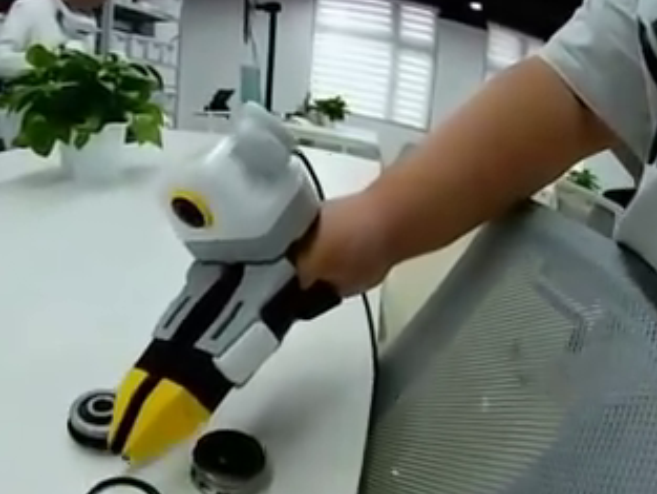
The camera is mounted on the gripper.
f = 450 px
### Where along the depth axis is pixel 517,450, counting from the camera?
8.3 inches

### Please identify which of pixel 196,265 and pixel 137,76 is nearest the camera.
pixel 196,265

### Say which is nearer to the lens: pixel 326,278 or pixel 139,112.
pixel 326,278

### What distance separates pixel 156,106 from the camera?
33.9 inches

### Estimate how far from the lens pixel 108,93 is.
29.9 inches

